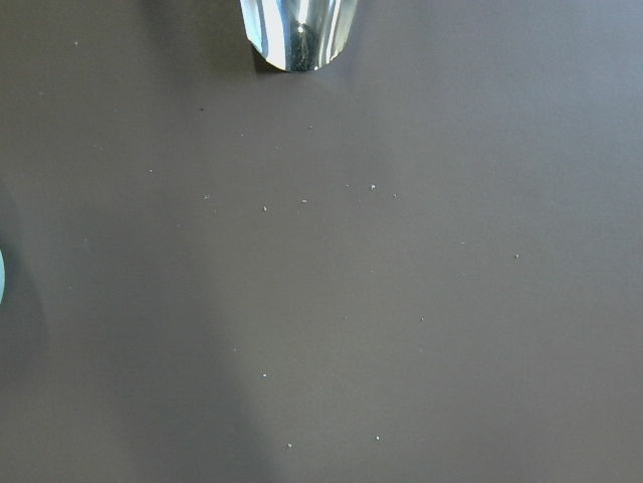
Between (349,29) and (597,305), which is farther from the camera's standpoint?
(597,305)

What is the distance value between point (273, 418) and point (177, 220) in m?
0.161

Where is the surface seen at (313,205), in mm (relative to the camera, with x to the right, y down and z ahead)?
(-6, -25, 340)

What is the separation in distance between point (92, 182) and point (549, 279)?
343mm

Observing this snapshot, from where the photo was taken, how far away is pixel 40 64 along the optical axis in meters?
0.323

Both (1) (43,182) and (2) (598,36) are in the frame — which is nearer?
(1) (43,182)

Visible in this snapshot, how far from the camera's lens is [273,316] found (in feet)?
1.118

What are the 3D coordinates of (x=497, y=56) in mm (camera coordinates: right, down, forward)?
(130, -136, 345)

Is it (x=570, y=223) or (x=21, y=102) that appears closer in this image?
(x=21, y=102)

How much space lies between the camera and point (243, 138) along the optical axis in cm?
33.5

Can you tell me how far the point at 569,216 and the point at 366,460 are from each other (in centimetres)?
24.0

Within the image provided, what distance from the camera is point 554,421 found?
1.175 feet

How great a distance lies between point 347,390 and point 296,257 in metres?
0.107

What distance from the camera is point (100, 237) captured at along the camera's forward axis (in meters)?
0.330

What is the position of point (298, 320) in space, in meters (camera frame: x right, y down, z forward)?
(-0.018, 0.059, 0.342)

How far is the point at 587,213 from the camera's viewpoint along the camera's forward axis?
35.4 centimetres

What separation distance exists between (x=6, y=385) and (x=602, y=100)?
48.5cm

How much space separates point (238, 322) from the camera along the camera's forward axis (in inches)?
13.35

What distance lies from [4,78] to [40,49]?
0.032 meters

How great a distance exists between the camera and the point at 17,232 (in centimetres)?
32.6

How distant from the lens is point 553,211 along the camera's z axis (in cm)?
35.2
